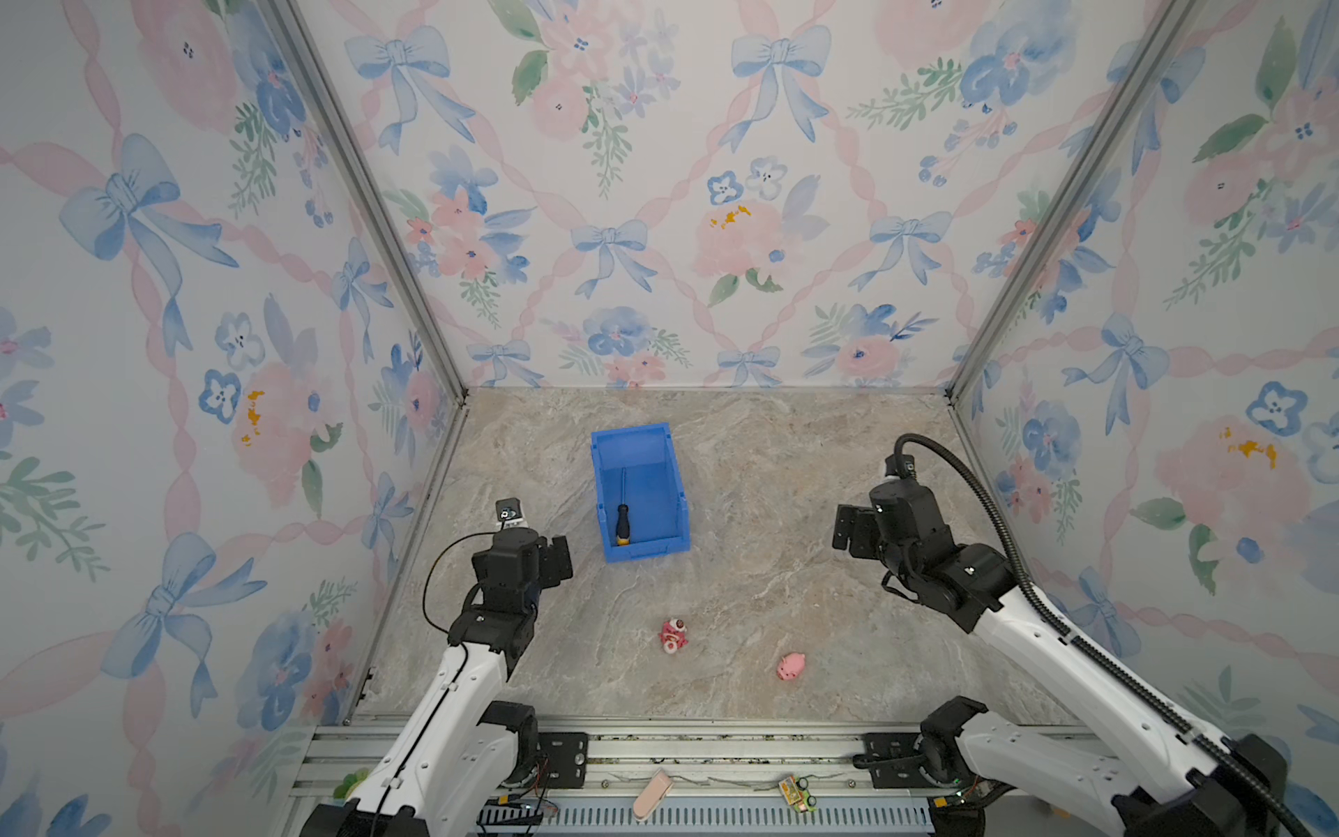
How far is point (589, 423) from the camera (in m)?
1.171
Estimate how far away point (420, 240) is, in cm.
96.7
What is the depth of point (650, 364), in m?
1.206
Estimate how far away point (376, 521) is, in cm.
93.7
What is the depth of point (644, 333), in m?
1.143
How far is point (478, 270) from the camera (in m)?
1.021
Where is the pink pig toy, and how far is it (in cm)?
(791, 667), 82.3 cm
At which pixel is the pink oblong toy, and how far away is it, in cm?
(657, 790), 71.1 cm
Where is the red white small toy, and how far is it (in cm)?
(673, 637), 82.9 cm
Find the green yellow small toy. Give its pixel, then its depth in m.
(793, 788), 0.712 m
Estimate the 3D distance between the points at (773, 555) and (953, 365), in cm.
64.5
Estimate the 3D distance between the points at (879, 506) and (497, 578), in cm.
46.1
